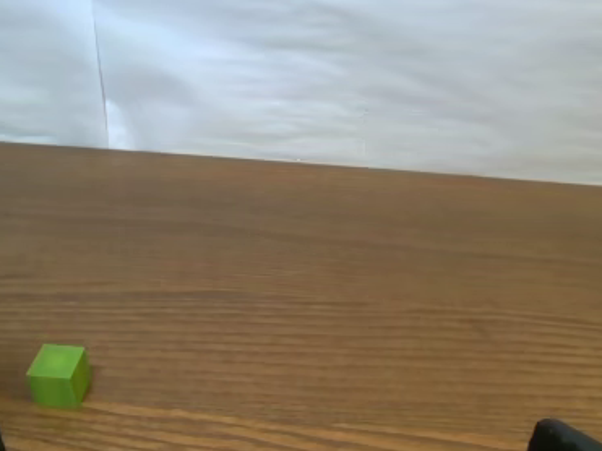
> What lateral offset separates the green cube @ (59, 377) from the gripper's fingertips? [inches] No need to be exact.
left: 5
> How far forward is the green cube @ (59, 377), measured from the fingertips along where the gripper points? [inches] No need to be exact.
7
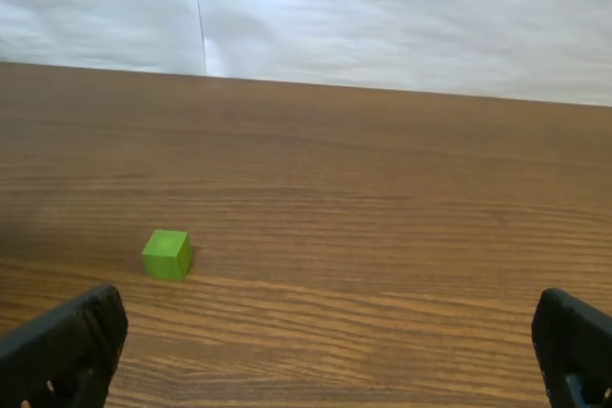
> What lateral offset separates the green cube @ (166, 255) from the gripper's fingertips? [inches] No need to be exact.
left: 5
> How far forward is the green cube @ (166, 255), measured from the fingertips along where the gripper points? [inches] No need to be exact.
7
